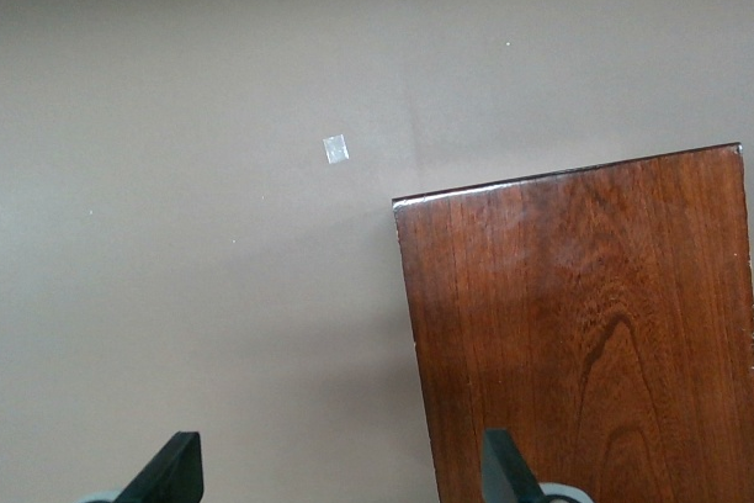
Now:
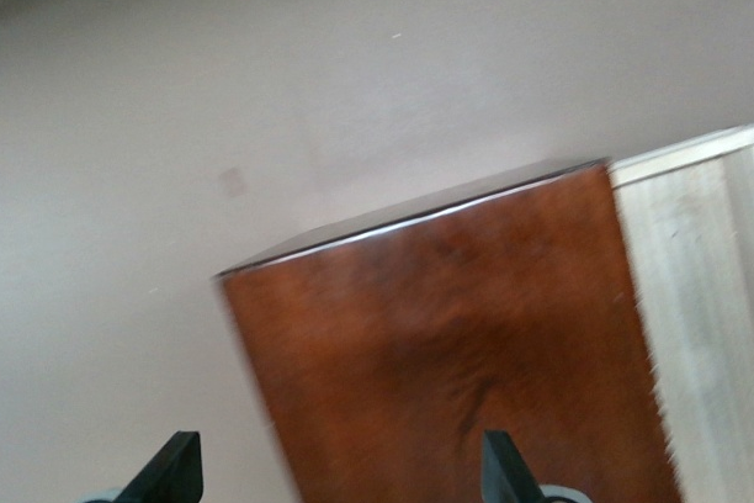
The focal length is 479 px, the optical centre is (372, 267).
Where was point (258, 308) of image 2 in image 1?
[426, 233]
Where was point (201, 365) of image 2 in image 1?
[269, 320]
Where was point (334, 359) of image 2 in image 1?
[488, 285]
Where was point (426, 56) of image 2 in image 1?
[531, 64]
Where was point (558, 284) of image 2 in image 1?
[688, 238]
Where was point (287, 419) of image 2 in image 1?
[433, 339]
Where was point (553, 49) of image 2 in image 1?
[637, 76]
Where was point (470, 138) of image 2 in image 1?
[557, 140]
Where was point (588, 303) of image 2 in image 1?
[709, 257]
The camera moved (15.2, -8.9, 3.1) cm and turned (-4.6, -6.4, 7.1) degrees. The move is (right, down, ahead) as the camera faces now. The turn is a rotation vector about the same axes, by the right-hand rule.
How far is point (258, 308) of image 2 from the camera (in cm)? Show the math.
Same point in image 1: (426, 233)
Lens distortion: small
Corrected for the turn = (426, 233) rotated by (4.6, 6.4, -7.1) degrees = (475, 183)
Parallax in x = 475 − 258 = 217 px
Pixels from centre = 475 − 372 = 103 px
Depth = (focal length × move right − pixels from centre × move ahead) ÷ parallax = (479 × 15.2 − 103 × 3.1) ÷ 217 = (7280.8 − 319.3) ÷ 217 = 6961.5 ÷ 217 = 32.1 cm
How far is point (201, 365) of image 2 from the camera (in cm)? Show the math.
Same point in image 1: (269, 320)
Lens distortion: small
Corrected for the turn = (269, 320) rotated by (4.6, 6.4, -7.1) degrees = (329, 290)
Parallax in x = 329 − 201 = 128 px
Pixels from centre = 329 − 372 = -43 px
Depth = (focal length × move right − pixels from centre × move ahead) ÷ parallax = (479 × 15.2 − (-43) × 3.1) ÷ 128 = (7280.8 − (-133.3)) ÷ 128 = 7414.1 ÷ 128 = 57.9 cm
